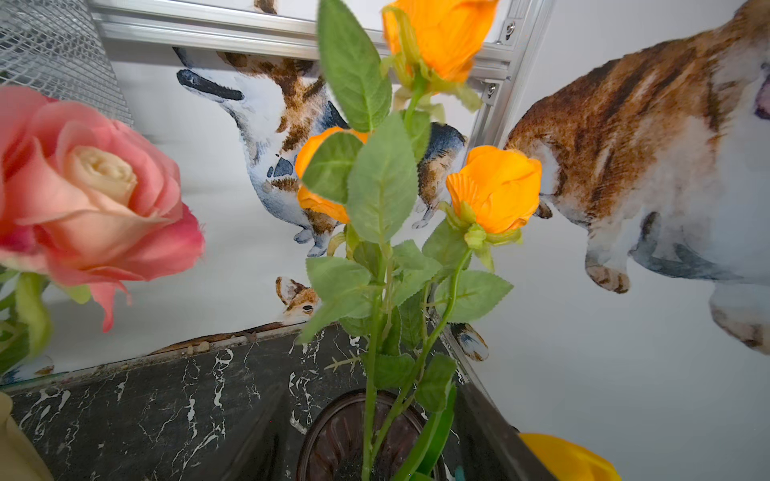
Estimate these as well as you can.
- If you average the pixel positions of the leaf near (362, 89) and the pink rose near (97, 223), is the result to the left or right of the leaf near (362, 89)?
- Left.
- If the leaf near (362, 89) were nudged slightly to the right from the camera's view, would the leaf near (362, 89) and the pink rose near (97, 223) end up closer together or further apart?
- Further apart.
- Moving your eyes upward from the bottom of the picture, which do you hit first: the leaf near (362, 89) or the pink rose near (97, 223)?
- The pink rose.
